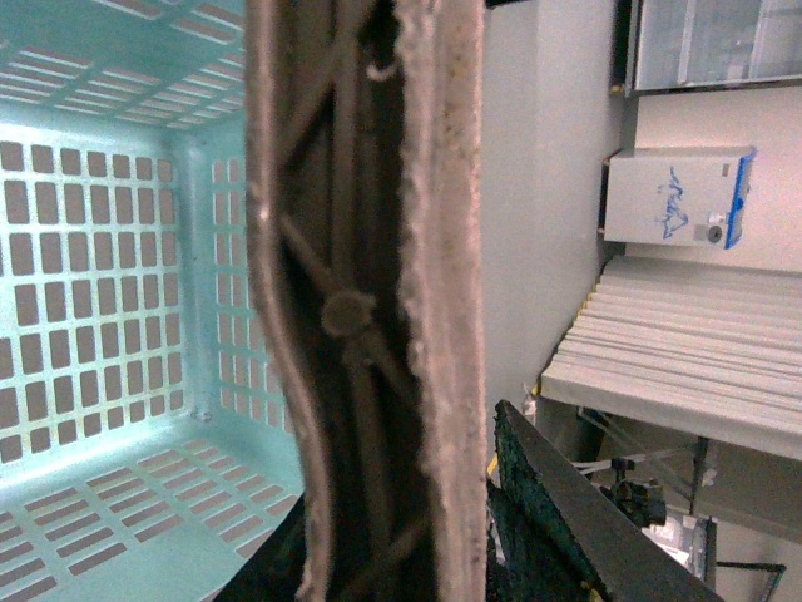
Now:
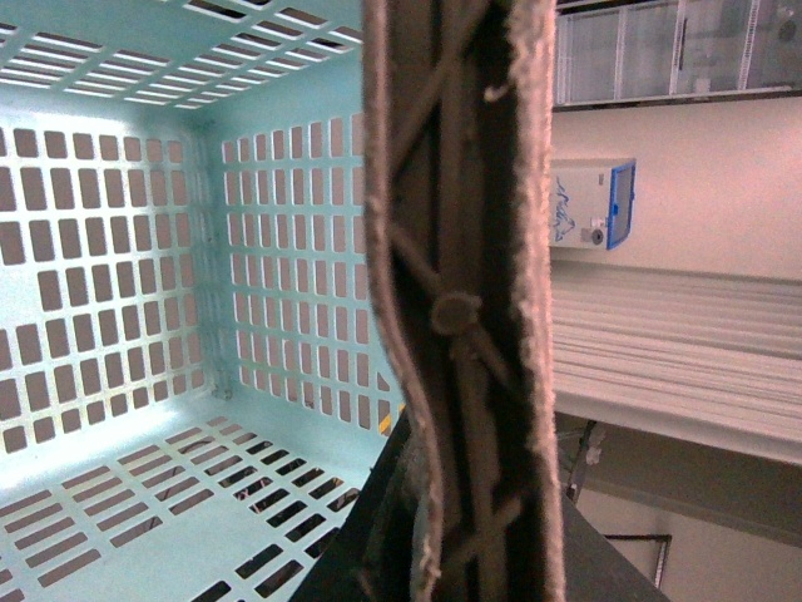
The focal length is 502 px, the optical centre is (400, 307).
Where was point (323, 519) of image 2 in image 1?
hidden
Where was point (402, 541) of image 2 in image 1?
on the gripper
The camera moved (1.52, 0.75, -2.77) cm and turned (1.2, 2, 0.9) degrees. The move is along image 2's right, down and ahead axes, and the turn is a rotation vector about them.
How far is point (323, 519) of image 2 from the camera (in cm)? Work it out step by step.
Same point in image 1: hidden, so can't triangulate
Estimated depth ~ 26.7 cm
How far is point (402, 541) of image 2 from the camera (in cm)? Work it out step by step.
Same point in image 1: it moves with the camera, so can't triangulate
Estimated depth ~ 6.1 cm
